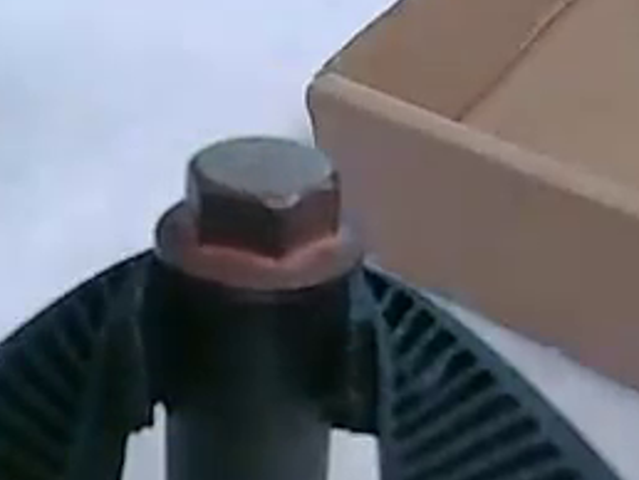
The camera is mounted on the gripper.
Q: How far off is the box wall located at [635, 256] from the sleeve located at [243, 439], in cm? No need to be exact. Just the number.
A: 7
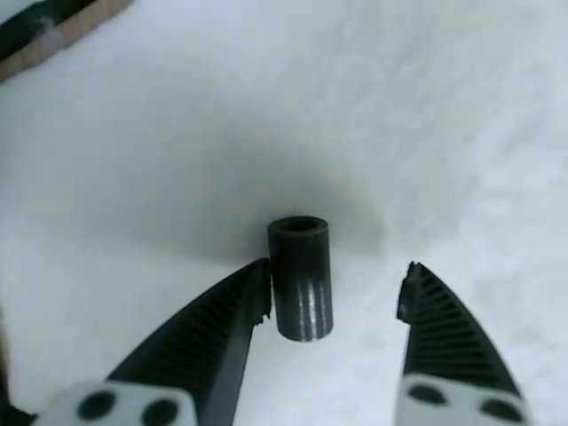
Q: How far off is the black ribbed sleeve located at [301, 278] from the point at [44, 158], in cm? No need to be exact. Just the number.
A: 8
